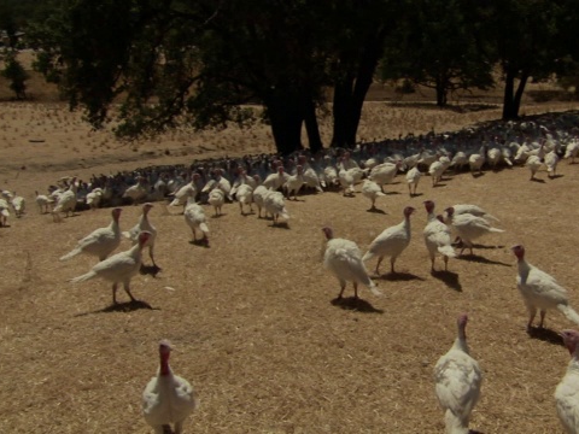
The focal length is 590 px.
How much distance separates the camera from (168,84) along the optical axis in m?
21.7

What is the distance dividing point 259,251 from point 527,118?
2135 cm

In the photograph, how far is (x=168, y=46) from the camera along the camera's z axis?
21.1 m

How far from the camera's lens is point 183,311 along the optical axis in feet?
26.7

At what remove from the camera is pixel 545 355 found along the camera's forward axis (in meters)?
6.80

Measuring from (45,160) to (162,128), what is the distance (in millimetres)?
8655

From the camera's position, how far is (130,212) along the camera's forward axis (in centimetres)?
1452

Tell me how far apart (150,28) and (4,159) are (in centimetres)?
1116

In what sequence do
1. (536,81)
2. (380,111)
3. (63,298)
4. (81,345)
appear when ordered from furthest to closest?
(380,111), (536,81), (63,298), (81,345)

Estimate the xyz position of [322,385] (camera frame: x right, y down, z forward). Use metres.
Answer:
(0.35, 1.77, 6.25)

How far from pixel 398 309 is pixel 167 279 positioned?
3.66 meters

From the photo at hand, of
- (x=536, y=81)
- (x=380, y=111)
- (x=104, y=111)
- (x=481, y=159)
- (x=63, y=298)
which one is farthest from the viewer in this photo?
(x=380, y=111)

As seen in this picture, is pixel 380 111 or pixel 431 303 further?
pixel 380 111

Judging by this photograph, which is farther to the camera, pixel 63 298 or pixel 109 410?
pixel 63 298

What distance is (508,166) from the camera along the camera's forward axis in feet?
57.4

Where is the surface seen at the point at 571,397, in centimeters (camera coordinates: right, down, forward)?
(239, 153, 492)

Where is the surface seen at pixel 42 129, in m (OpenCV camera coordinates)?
(-14.96, -5.32, 37.08)

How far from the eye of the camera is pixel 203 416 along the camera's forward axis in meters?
5.80

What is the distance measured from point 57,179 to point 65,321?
1705cm

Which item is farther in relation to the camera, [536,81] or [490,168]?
[536,81]

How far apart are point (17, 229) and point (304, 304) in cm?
820

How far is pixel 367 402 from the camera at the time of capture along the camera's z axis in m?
5.96

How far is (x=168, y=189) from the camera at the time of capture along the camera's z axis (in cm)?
1636
